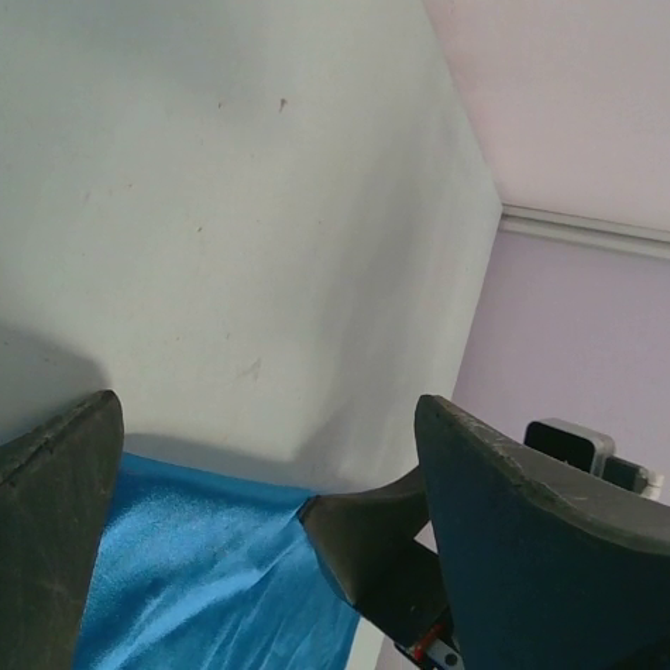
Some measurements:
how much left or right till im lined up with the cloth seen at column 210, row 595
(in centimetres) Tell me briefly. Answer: About 2.0 cm left, I think.
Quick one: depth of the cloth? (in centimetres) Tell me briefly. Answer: Approximately 23.3 cm.
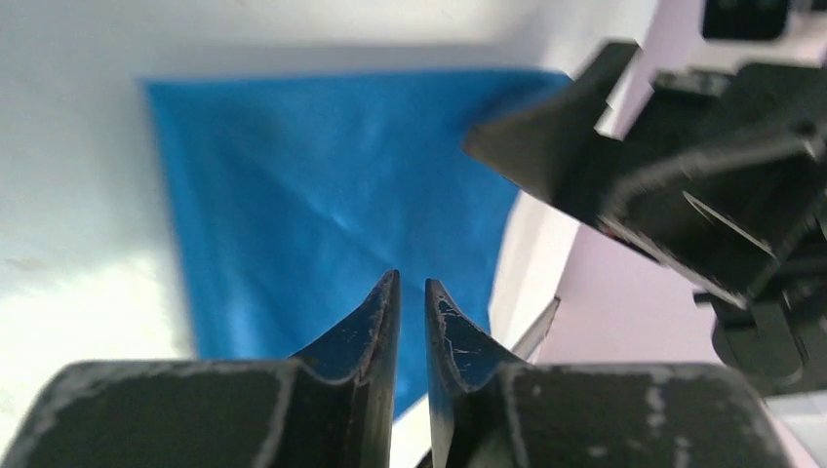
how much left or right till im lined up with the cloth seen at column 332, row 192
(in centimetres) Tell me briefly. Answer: About 3.0 cm left, I think.
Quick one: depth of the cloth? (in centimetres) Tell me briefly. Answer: Approximately 15.9 cm.
